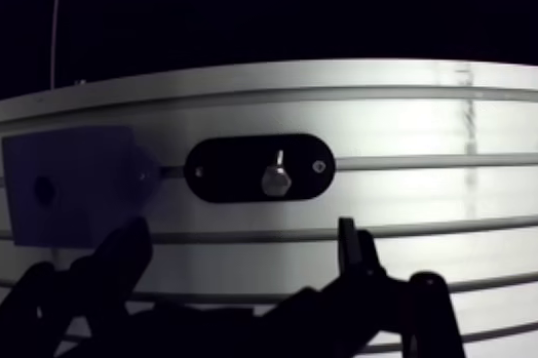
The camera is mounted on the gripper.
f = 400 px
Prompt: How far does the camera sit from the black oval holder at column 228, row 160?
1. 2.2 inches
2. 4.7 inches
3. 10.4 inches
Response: 3

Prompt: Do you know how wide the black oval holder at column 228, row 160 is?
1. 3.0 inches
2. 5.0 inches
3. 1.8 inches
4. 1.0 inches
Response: 3

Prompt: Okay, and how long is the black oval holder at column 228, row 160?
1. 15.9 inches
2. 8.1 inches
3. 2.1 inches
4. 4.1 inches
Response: 4

